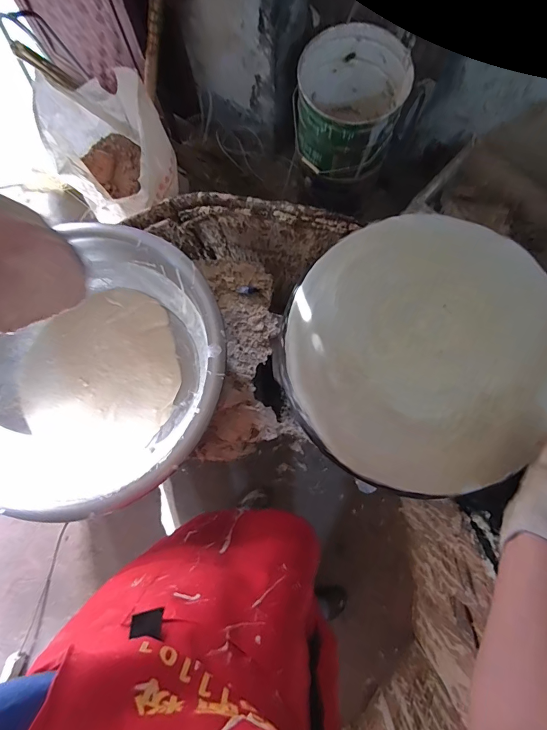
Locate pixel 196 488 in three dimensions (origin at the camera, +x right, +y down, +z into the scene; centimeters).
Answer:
(-26.8, 43.0, 131.9)

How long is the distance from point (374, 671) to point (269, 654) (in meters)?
1.118

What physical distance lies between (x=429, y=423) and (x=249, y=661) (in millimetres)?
343

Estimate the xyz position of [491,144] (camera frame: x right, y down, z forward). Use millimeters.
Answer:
(726, -733, 1257)

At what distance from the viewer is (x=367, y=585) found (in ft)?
4.260

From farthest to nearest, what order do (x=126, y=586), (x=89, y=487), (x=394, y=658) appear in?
(x=394, y=658) > (x=89, y=487) > (x=126, y=586)

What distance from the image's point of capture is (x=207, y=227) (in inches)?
34.80

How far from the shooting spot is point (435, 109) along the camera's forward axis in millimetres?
1317

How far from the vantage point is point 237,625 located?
416 millimetres

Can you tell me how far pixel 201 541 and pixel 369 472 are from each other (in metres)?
0.325

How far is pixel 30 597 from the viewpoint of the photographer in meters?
1.315

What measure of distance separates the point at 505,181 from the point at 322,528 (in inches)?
54.10

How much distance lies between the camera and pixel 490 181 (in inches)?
52.69

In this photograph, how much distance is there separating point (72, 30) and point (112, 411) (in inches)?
61.06

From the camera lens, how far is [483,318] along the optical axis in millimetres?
519

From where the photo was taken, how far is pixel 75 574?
1.293 meters

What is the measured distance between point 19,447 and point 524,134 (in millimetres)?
1624

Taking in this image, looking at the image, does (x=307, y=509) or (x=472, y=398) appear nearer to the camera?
(x=472, y=398)

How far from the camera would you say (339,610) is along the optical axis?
4.033 feet

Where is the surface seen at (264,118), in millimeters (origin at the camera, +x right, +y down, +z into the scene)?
(-32, -905, 1388)

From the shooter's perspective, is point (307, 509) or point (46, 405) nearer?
point (46, 405)

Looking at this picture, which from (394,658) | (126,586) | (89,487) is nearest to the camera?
(126,586)

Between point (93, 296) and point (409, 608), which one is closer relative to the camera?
point (93, 296)
